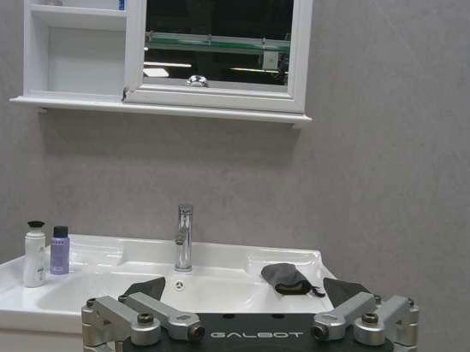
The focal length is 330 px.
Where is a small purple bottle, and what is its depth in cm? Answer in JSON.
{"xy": [60, 250], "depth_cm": 80.4}
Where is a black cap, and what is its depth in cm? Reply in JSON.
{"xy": [36, 224], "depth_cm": 71.5}
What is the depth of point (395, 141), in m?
0.940
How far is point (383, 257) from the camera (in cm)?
97.5
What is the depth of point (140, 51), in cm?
82.9
